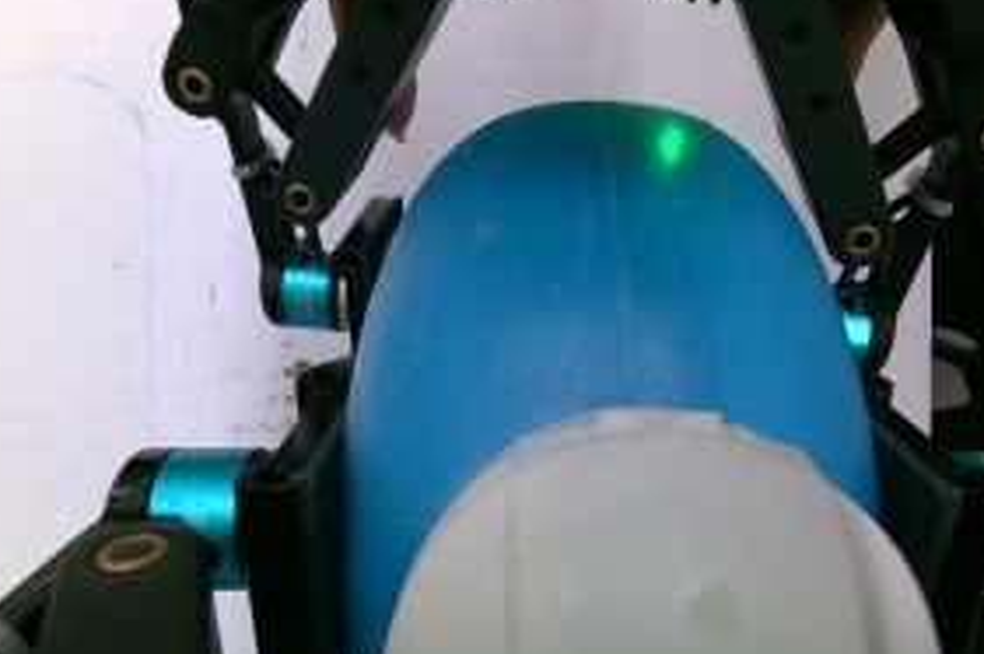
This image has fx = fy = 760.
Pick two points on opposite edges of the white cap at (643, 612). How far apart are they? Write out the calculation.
Real span ≈ 4.1 cm
Edge pixels: (397, 612), (926, 612)
Span in the image = 926 - 397 = 529 px
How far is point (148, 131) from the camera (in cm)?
29.3
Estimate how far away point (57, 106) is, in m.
0.29
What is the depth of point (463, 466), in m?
0.07
